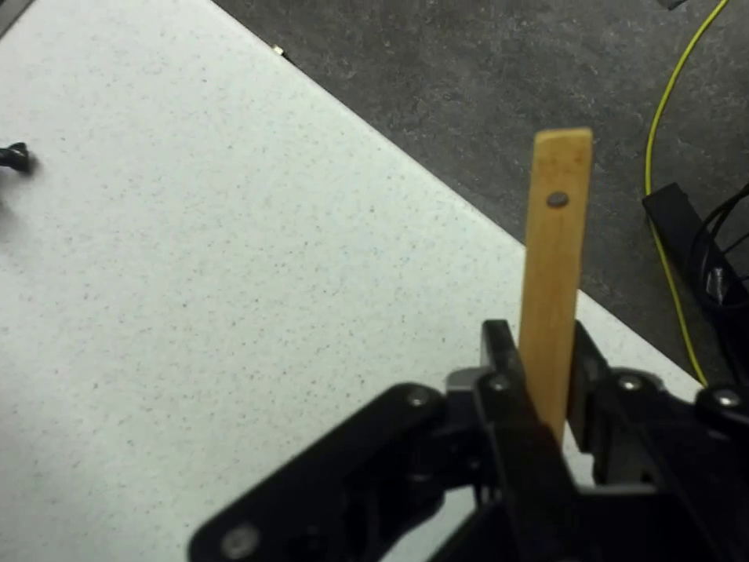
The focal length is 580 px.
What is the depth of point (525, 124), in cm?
114.1
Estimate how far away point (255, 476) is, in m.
0.305
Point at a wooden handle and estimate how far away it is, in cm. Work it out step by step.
Position in the image: (561, 158)
Edge pixels: (524, 280), (578, 285)
Apparent span = sqrt((578 - 524)^2 + (285 - 280)^2) = 54 px
Real span ≈ 1.3 cm
Depth = focal length * real span / apparent span = 580 * 1.3 / 54 = 14.0 cm
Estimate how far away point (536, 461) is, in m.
0.094
